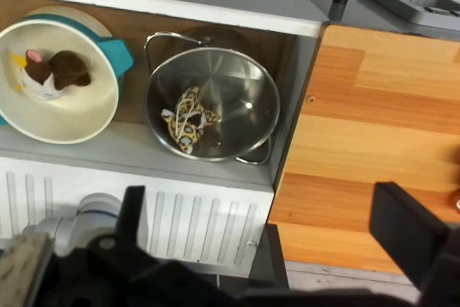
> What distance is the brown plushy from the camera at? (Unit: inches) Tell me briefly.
Maybe 15.4 inches.
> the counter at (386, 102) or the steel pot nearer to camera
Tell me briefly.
Going with the counter.
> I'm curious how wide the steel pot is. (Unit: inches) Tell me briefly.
About 4.8 inches across.
